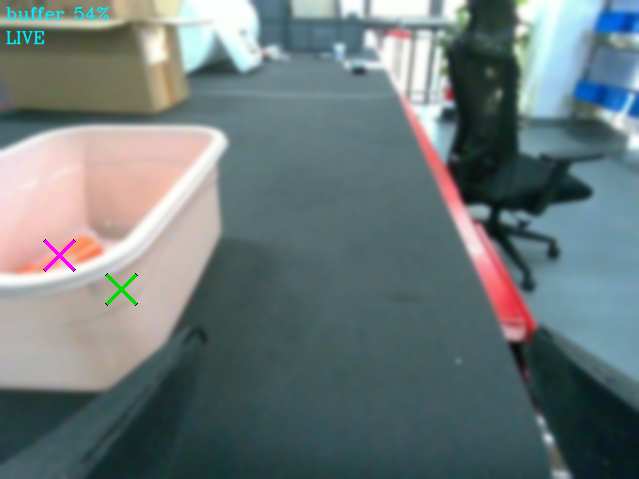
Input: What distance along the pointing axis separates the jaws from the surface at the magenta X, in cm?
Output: Approx. 29.2cm
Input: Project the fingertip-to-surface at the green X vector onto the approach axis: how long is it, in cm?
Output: Approx. 15.1cm
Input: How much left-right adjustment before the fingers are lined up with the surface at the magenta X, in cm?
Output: Left: 30.5cm
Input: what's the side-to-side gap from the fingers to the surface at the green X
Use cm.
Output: Left: 15.6cm
